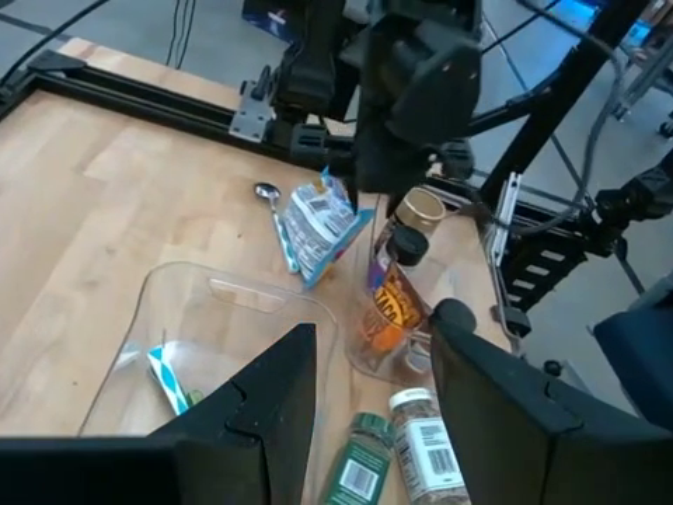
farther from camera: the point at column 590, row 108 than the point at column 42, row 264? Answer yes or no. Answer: yes
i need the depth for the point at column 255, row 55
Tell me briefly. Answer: Depth: 2.85 m.
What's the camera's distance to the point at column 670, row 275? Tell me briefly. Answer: About 1.34 m.
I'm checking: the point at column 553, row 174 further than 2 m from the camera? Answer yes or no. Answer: yes
